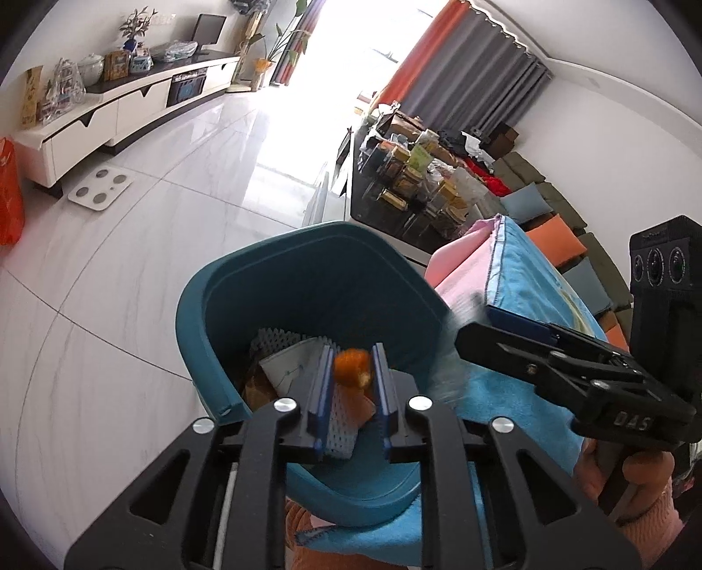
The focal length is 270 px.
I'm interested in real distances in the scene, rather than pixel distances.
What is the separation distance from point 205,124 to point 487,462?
2.092 metres

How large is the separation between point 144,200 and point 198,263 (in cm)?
45.0

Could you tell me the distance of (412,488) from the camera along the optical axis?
11.7 cm

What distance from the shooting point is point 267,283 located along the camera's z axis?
200mm

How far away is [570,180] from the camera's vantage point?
6.195 ft

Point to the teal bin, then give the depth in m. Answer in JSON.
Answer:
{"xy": [308, 280], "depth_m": 0.243}

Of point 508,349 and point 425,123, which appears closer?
point 508,349

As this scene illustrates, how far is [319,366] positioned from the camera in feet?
0.331

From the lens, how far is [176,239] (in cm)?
86.6

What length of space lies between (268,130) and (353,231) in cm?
198.7

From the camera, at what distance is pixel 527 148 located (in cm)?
253.1

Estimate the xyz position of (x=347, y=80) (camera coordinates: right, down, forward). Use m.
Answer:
(-0.089, -2.691, 2.819)

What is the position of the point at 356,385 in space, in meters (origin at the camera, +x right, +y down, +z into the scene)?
(0.001, 0.044, 0.111)

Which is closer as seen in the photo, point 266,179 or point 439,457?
point 439,457

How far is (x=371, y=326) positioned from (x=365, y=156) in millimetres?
1058

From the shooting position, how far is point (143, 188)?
0.896 metres

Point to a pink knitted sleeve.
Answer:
(650,522)

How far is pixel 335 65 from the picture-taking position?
265.8cm

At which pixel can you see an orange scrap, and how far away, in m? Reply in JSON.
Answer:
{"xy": [352, 368], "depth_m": 0.113}

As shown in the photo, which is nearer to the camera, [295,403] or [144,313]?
[295,403]
